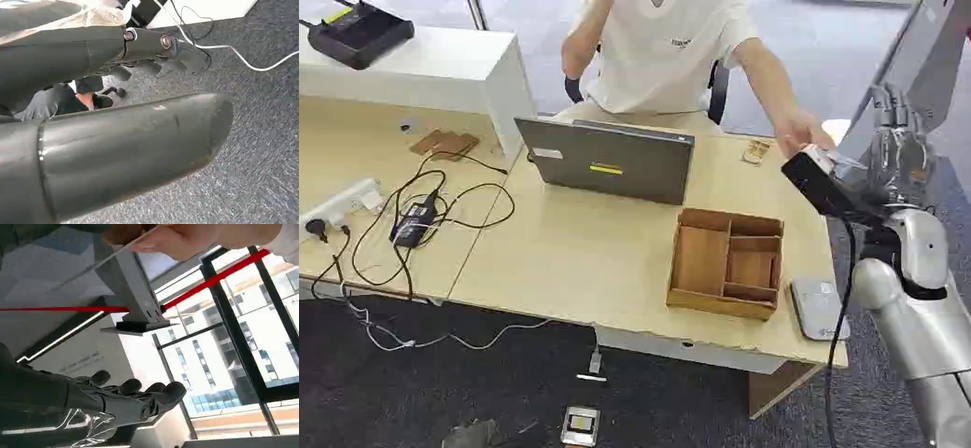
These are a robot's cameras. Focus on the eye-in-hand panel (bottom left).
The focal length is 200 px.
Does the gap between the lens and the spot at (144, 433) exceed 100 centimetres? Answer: Yes
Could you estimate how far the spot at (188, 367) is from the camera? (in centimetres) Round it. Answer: 381 centimetres
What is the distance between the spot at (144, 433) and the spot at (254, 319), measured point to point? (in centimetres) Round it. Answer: 238 centimetres
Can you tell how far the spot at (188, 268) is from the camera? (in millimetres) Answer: 3449 millimetres
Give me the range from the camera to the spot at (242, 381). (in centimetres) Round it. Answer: 337 centimetres
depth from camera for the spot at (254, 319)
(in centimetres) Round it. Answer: 314 centimetres
